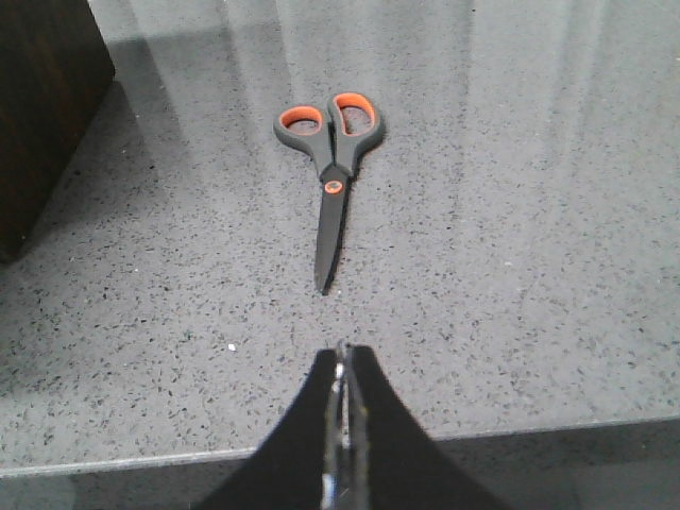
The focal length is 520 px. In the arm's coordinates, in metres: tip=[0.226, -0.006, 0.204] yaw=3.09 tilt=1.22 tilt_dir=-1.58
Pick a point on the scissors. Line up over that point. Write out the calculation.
Scissors: at (336, 149)
Going straight down, the gripper lands: below the picture
Offset right in the picture ≈ -0.009 m
Offset up in the picture ≈ 0.239 m
Picture right, in the arm's axes = (cos(yaw), sin(yaw)) = (cos(3.09), sin(3.09)) = (-0.999, 0.052)
Picture up, in the arm's axes = (-sin(yaw), cos(yaw)) = (-0.052, -0.999)
Move = offset right · picture right + offset up · picture up = -0.009 · (-0.999, 0.052) + 0.239 · (-0.052, -0.999) = (-0.003, -0.239) m
Target = tip + move = (0.226, -0.006) + (-0.003, -0.239) = (0.223, -0.245) m
Distance to move = √((-0.003)² + (-0.239)²) = 0.239 m
Lined up before moving (within 0.02 m)? 0.239 ≥ 0.02, so no
